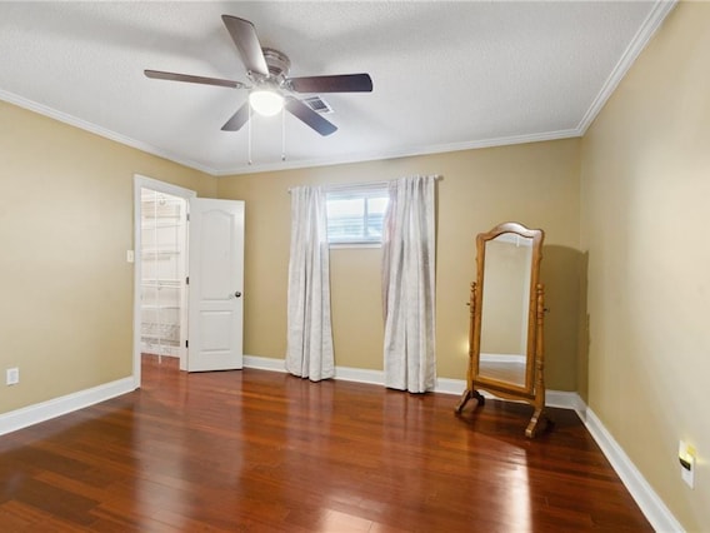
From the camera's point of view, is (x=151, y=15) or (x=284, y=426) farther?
(x=284, y=426)

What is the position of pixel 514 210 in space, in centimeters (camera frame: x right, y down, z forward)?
(156, -55, 347)

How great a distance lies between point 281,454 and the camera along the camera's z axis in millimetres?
2378

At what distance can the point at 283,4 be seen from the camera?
1707mm

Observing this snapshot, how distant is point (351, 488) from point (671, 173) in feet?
7.59

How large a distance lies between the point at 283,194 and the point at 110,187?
180 centimetres

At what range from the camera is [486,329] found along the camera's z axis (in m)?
3.17

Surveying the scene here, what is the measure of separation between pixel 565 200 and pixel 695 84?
6.16 feet

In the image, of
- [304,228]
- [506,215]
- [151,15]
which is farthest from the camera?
[304,228]

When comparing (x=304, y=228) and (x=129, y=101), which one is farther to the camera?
(x=304, y=228)

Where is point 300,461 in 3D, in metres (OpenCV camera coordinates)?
(-0.36, 1.28, 2.31)

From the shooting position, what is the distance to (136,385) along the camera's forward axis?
11.9 ft

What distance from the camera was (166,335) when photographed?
5074 mm

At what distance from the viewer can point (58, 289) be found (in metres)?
2.96

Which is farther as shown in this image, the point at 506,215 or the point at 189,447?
the point at 506,215

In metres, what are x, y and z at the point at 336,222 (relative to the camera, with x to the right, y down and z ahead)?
(-0.22, -0.53, 4.21)

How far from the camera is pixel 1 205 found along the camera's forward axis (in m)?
2.59

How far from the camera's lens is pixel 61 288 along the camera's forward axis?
2988 millimetres

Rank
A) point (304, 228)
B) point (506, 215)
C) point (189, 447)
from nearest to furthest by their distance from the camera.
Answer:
point (189, 447) < point (506, 215) < point (304, 228)

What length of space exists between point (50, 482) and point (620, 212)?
12.6 feet

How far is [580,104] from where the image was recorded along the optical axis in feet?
8.96

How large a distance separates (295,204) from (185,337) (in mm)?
2128

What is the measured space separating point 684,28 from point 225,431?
3.60 meters
